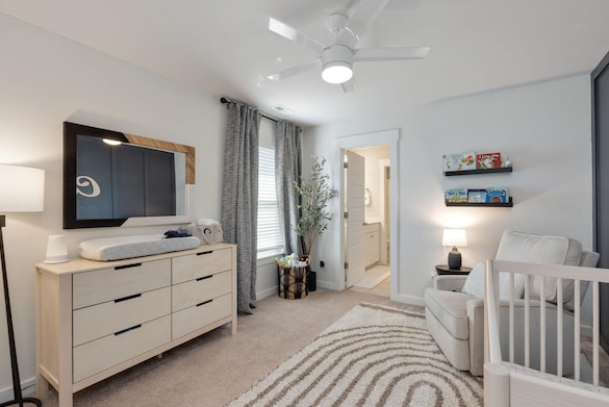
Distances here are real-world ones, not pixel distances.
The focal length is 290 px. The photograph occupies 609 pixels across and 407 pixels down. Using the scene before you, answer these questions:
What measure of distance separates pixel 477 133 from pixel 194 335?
3.40 metres

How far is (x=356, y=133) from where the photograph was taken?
3933 millimetres

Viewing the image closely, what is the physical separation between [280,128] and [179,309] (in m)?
2.53

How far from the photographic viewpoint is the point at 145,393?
1.86 metres

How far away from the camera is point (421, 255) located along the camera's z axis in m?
3.43

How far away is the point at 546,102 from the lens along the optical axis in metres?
2.76

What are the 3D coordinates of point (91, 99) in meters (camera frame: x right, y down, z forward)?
(-1.61, -0.79, 2.23)

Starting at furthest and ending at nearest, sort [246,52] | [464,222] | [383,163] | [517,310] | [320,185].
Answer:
[383,163] → [320,185] → [464,222] → [246,52] → [517,310]

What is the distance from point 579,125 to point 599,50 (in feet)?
2.27

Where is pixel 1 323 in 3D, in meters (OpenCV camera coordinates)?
(-1.88, 0.74, 1.83)

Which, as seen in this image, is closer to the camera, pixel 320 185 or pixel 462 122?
pixel 462 122

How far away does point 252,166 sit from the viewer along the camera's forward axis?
3.44 metres

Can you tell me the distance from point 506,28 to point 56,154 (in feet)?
10.5

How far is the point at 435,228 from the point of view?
3.34m

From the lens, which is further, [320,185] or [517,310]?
[320,185]

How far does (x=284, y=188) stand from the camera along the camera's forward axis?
3.99m

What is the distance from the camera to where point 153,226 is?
2630 mm

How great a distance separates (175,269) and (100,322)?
0.56 m

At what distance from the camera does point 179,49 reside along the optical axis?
2230mm

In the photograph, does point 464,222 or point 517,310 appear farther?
point 464,222

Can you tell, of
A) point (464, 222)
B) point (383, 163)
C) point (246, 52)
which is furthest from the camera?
point (383, 163)

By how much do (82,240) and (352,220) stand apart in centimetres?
318

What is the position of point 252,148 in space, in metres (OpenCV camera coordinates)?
(-0.61, -0.65, 3.42)
